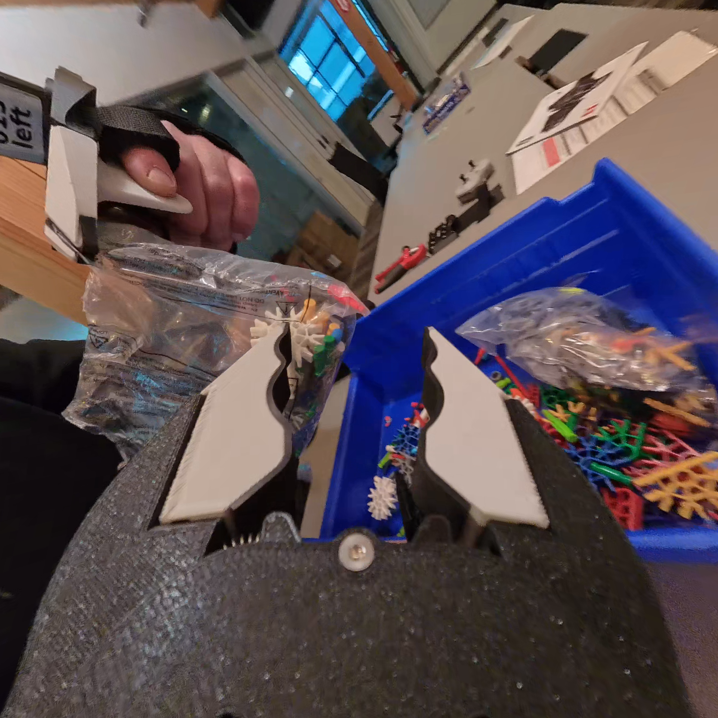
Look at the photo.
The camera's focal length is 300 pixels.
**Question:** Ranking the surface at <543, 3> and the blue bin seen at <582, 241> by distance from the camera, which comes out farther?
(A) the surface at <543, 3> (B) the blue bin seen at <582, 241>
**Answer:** (A)

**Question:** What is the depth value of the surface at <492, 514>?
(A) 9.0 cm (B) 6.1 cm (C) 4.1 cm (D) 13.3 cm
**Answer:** (B)

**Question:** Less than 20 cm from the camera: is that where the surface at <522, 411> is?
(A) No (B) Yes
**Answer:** (B)

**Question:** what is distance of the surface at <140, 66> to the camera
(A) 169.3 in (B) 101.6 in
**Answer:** (B)

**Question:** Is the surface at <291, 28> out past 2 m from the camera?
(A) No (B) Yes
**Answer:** (B)

